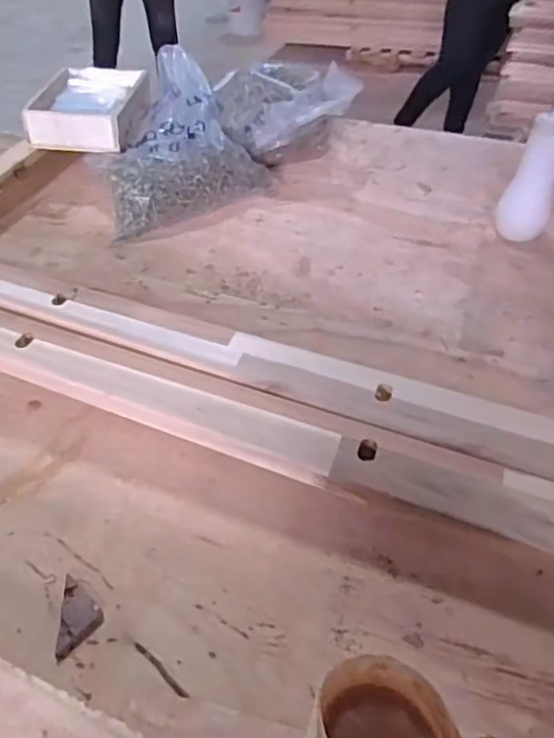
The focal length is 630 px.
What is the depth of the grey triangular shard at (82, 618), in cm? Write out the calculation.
Edges: (71, 576), (60, 663)
Real size ≈ 7.0 cm
Size in pixels = sqrt((71 - 60)^2 + (663 - 576)^2) = 88 px
Distance = focal length * real size / size in pixels = 630 * 7.0 / 88 = 50.1 cm
